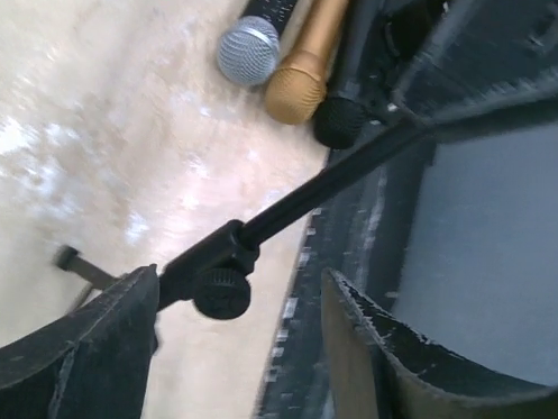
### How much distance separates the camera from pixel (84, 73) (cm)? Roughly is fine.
Depth: 34 cm.

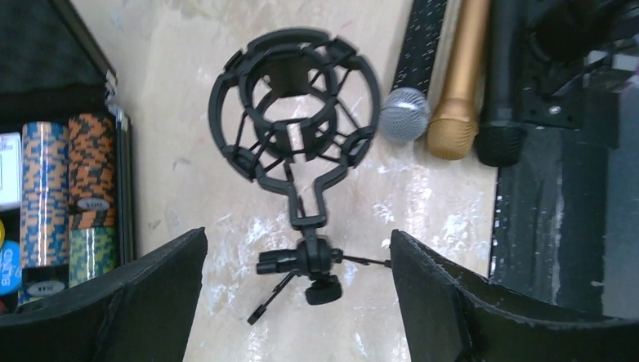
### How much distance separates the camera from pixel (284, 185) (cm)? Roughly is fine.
Depth: 18 cm.

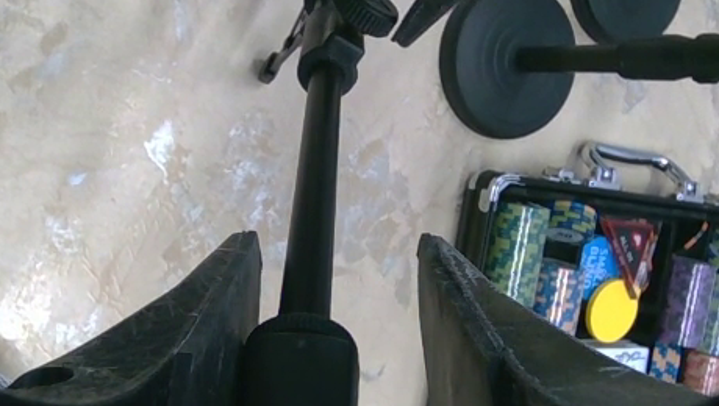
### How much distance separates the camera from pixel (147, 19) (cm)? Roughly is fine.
Depth: 36 cm.

